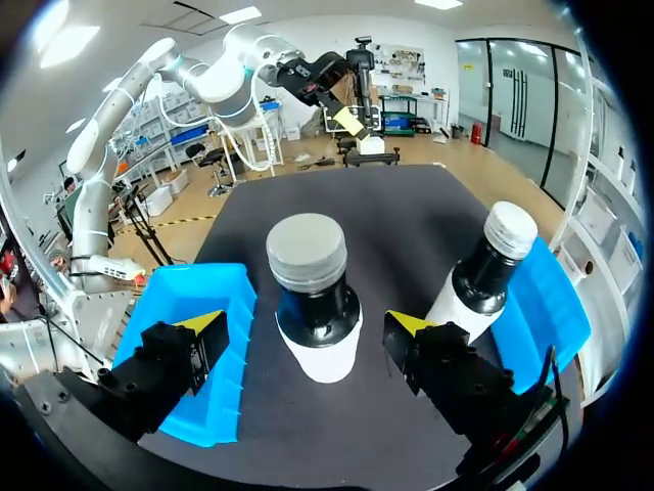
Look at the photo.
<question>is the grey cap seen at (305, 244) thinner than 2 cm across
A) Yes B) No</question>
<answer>B) No</answer>
